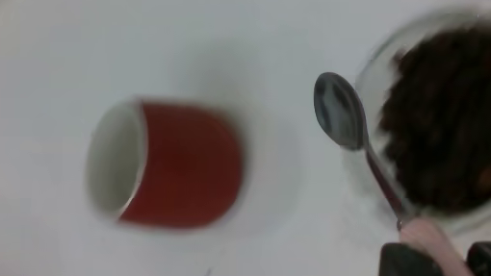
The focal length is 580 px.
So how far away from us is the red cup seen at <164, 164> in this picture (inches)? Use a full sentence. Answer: The distance between the camera and the red cup seen at <164, 164> comes out to 15 inches.
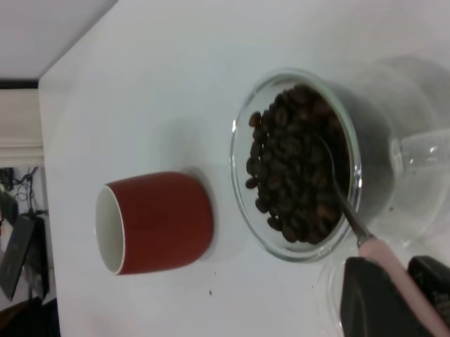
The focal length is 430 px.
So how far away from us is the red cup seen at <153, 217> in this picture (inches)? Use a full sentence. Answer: The distance between the camera and the red cup seen at <153, 217> comes out to 14 inches.
